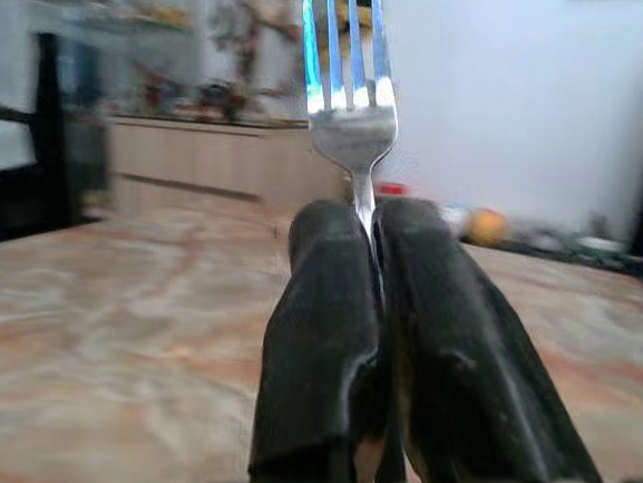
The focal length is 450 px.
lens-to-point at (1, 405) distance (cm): 33.7
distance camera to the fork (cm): 10.8
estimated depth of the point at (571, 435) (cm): 7.5
